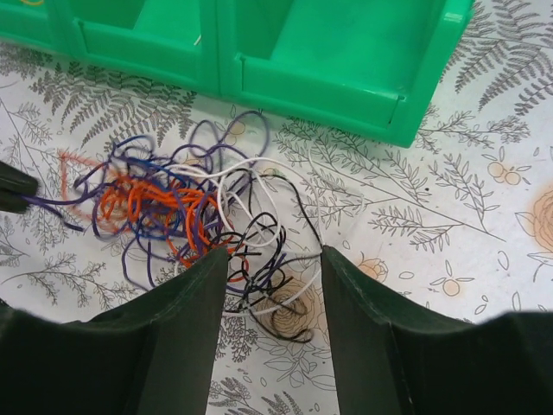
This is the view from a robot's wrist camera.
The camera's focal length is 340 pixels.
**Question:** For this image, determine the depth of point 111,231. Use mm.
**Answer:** 245

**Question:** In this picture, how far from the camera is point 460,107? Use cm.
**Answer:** 21.6

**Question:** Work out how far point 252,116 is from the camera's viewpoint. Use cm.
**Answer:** 24.2

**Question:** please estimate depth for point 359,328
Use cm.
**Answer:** 8.1

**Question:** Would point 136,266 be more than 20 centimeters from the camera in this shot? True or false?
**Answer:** true

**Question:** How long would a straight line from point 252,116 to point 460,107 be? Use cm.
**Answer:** 13.8

